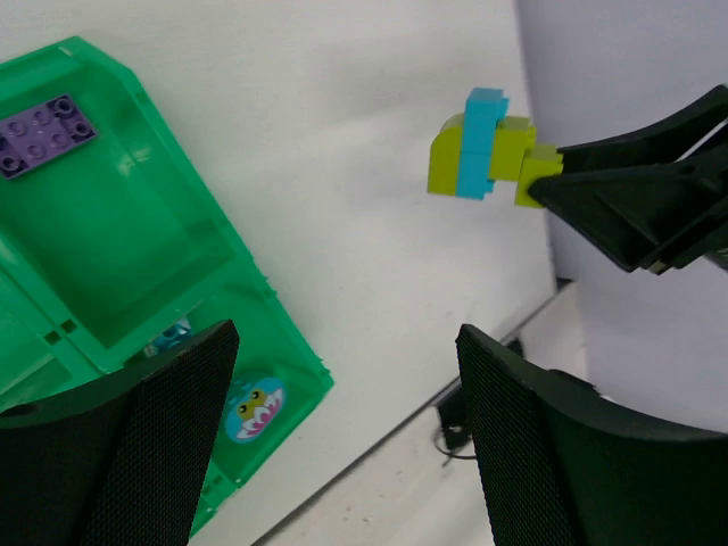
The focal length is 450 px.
Moving the purple brick at <43, 131> toward the light blue brick at <486, 105>: is that a move to the left or to the right in this view?
(A) left
(B) right
=> B
In this wrist-camera shot, is the light blue lego at <473, 184> to the right or the left of the purple brick at <43, 131>?
(A) right
(B) left
=> A
Which horizontal direction in the frame leads the yellow-green brick at <514, 139> to the purple brick at <43, 131>?
(A) left
(B) right
=> A
